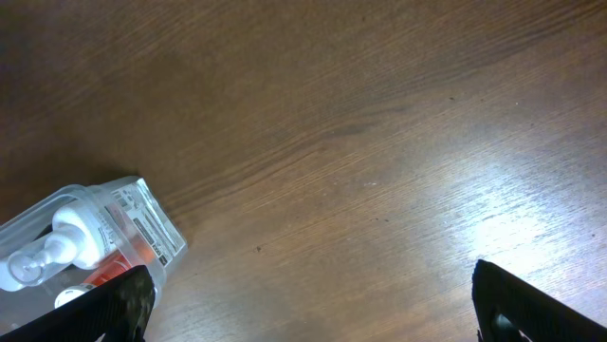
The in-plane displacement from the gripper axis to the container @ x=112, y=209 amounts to 17.4 cm left and 7.8 cm down.
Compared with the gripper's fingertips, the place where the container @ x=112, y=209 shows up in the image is higher.
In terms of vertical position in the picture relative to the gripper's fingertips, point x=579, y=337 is further down.
